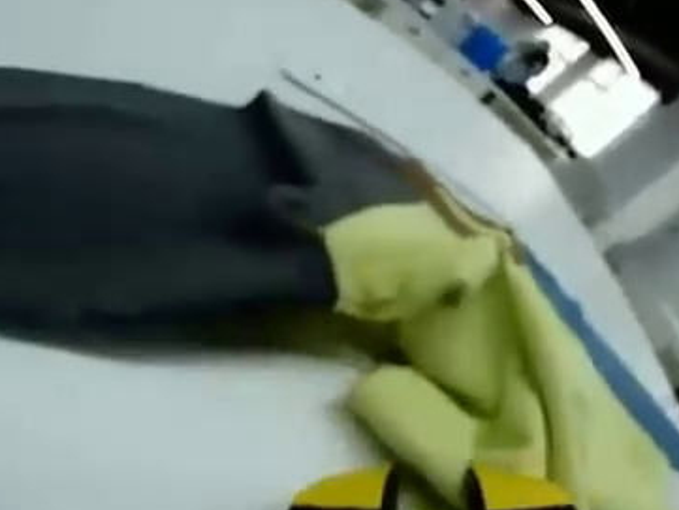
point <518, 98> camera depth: 2.300 m
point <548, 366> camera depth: 0.129 m
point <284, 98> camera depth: 0.249 m
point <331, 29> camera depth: 0.462 m
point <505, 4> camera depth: 4.896 m
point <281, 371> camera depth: 0.122 m
